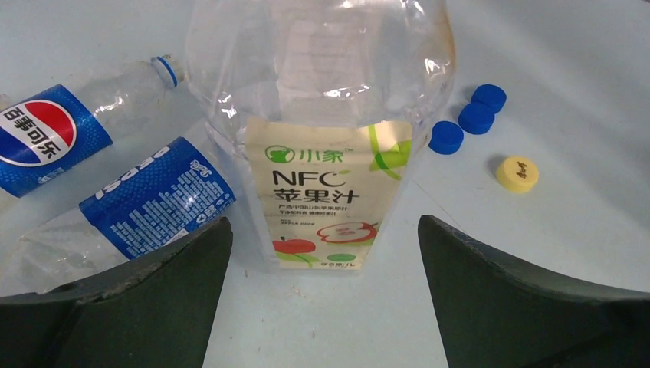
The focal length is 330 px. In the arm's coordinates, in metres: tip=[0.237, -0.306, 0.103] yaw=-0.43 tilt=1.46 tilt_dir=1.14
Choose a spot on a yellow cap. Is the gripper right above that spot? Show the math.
Yellow cap: pixel (517, 173)
Going straight down, the gripper lands at: (321, 223)
Offset right in the image ≈ 0.159 m
Offset up in the image ≈ 0.086 m
Image right, in the arm's axes = (cos(yaw), sin(yaw)) = (cos(-0.43), sin(-0.43)) = (0.909, -0.417)
Image up, in the arm's axes = (-sin(yaw), cos(yaw)) = (0.417, 0.909)
Move = offset right * image right + offset up * image up = 0.159 * (0.909, -0.417) + 0.086 * (0.417, 0.909) = (0.180, 0.012) m
Target = tip + move = (0.237, -0.306) + (0.180, 0.012) = (0.417, -0.294) m
Distance to move = sqrt(0.180^2 + 0.012^2) = 0.180 m
Lined up (within 0.02 m)? 0.180 >= 0.02, so no
